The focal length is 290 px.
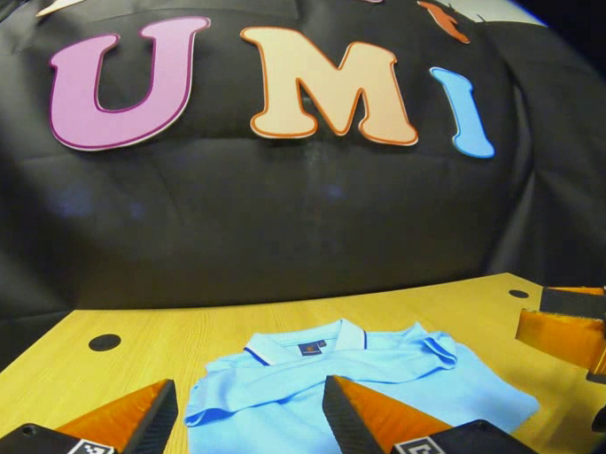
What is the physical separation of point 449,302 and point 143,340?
21.64 inches

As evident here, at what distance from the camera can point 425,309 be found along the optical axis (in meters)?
0.466

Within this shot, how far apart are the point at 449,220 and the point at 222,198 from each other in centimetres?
46.5

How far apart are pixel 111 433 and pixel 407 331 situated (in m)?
0.394

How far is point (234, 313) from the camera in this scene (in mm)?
447

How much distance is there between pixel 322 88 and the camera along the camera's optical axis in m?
0.467

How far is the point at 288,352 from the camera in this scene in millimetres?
323

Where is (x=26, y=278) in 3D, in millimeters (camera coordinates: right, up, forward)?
(-529, -88, 344)

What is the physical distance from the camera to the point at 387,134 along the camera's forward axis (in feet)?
1.652

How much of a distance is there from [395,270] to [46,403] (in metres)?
0.620

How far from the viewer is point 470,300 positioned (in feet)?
1.610

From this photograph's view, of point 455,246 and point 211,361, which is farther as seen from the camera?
point 455,246

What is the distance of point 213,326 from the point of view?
398mm

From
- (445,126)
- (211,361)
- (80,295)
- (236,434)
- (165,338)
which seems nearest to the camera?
(236,434)

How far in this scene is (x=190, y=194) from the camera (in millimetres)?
434

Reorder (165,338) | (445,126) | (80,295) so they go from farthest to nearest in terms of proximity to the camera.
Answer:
(445,126) > (80,295) > (165,338)

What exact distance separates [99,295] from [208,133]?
387 mm

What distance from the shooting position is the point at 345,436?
0.306ft

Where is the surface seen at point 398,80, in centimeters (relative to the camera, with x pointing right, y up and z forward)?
(21.4, 35.3, 50.2)

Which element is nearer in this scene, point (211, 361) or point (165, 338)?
point (211, 361)

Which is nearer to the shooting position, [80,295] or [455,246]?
[80,295]

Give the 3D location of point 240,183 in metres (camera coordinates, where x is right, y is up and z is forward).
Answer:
(-0.099, 0.082, 0.452)

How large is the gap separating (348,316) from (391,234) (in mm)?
197
